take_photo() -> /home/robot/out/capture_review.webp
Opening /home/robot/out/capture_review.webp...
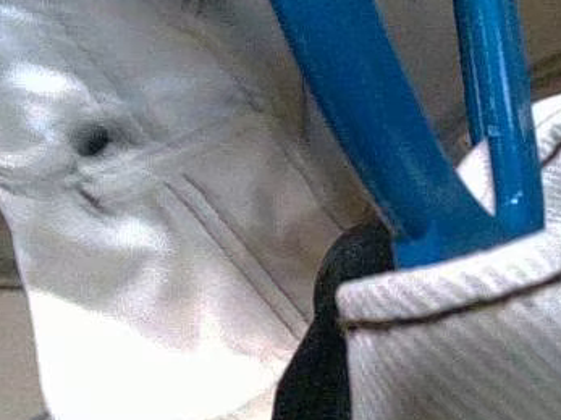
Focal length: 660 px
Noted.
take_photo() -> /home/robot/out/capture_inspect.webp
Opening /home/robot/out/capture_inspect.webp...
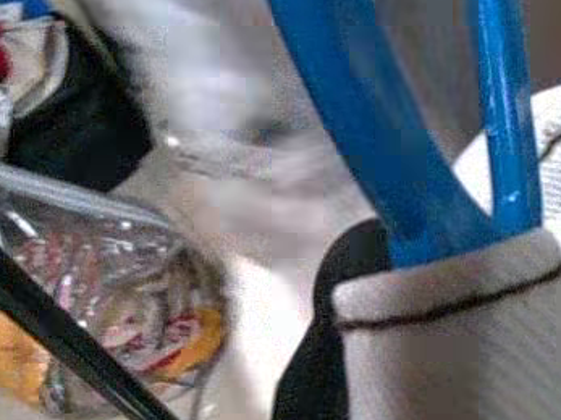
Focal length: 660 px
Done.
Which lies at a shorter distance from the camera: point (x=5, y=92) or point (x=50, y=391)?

Point (x=50, y=391)

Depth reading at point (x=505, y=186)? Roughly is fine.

3 in

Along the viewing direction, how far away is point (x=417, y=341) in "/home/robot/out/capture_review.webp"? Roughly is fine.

2 in

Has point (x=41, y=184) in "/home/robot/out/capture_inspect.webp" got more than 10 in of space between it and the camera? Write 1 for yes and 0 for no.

1

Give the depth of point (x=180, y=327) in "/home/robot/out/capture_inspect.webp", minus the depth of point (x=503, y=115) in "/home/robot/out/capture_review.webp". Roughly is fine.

35 in

